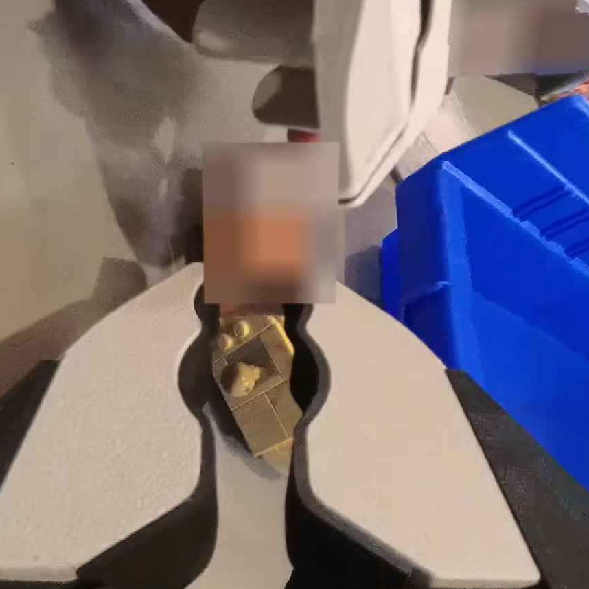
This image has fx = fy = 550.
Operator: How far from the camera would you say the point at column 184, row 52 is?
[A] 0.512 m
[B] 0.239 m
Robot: B
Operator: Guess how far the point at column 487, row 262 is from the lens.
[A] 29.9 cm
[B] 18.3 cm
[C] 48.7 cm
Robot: A
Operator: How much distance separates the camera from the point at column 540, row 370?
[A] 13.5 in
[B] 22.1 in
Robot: A
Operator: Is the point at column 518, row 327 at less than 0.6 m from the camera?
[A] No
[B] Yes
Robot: B
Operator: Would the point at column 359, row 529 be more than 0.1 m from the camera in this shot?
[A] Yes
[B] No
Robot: B
